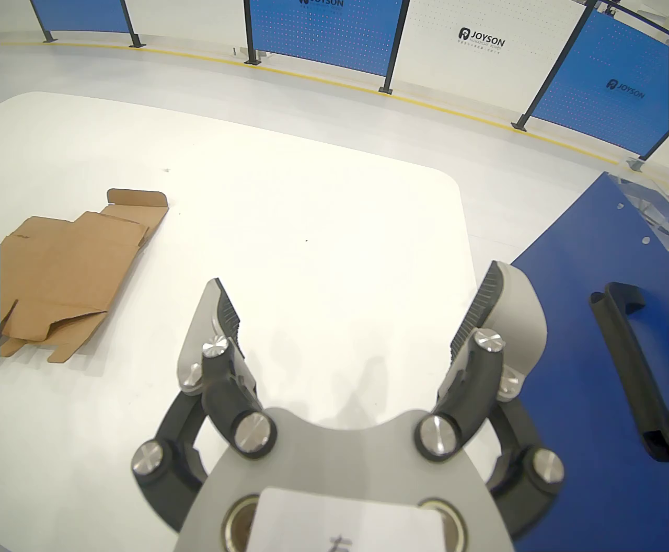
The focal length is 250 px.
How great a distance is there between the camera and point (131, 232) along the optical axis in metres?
0.283

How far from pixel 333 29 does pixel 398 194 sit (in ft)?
9.714

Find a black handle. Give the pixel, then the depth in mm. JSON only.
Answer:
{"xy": [629, 360], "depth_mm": 169}

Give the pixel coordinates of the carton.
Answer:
(67, 266)

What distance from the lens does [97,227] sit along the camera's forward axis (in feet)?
0.877

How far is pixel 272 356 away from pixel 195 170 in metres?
0.323

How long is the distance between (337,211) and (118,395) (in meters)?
0.316

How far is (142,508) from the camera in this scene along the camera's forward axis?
0.150 meters

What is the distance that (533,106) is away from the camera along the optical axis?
245.3 cm

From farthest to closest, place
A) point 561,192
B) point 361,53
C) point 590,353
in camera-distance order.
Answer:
point 361,53 → point 561,192 → point 590,353

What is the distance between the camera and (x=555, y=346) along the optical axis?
0.245 meters

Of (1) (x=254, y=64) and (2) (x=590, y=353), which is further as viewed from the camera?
(1) (x=254, y=64)

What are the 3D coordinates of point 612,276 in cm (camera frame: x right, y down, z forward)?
(24.4, 1.4, 22.5)

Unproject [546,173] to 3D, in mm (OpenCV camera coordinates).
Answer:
(1708, -759, 2146)

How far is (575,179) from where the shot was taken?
2.169m

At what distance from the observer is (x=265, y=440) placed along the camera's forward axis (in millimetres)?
53

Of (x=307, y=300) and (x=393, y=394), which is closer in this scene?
(x=393, y=394)

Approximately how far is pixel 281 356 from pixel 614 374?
27.6cm

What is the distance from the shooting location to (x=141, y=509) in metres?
0.150
